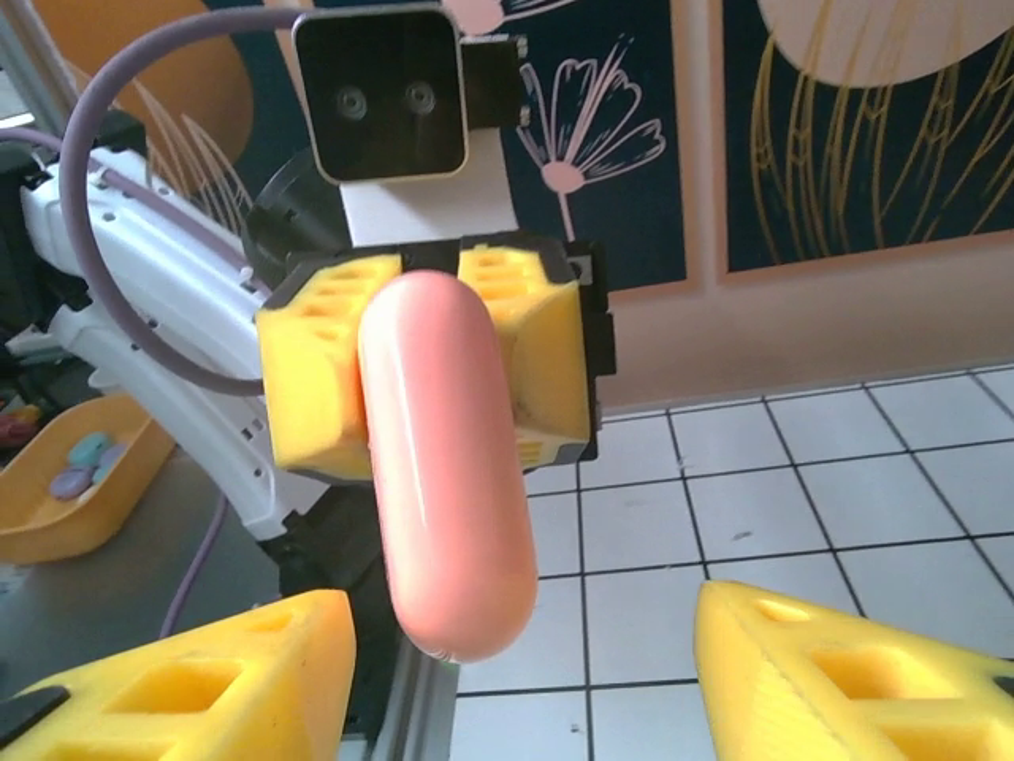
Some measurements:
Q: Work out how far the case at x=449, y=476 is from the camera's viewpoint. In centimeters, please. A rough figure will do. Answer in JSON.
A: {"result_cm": 8}
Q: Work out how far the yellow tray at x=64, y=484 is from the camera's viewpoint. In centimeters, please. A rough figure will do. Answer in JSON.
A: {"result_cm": 76}
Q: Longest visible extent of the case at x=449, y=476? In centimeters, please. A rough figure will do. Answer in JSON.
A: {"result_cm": 6}
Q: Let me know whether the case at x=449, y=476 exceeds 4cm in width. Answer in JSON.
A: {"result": false}
